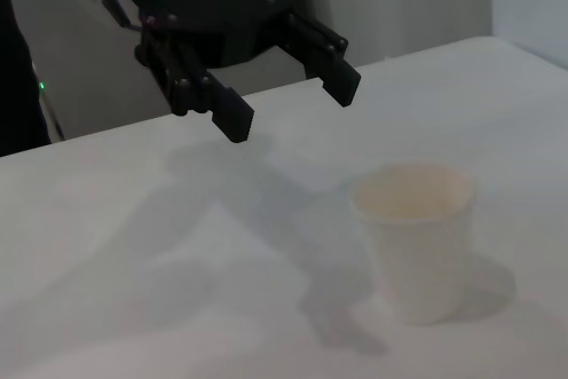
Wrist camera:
Report the depth value at the white paper cup. No need to be exact. Tell me briefly.
=> The white paper cup sits 0.43 m from the camera.
Judging by the image, how wide do you think the white paper cup is? No need to be exact. Tell me briefly.
=> The breadth of the white paper cup is about 0.06 m.
Figure out the length of the white paper cup. No need to be exact. Tell me briefly.
=> End to end, the white paper cup spans about 0.10 m.
